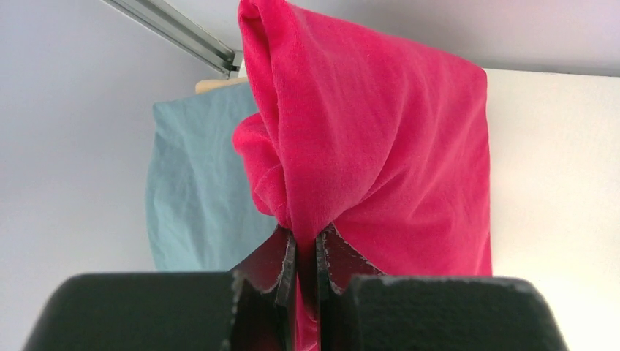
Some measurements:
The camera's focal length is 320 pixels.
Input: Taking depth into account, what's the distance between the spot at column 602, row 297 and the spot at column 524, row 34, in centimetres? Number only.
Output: 22.5
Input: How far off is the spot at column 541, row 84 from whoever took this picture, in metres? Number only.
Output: 0.301
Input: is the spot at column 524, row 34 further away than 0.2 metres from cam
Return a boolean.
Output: True
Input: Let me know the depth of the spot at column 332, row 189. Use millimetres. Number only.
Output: 119
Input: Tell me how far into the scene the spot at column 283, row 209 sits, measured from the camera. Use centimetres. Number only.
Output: 11.8
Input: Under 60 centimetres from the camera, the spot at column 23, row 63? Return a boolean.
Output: True
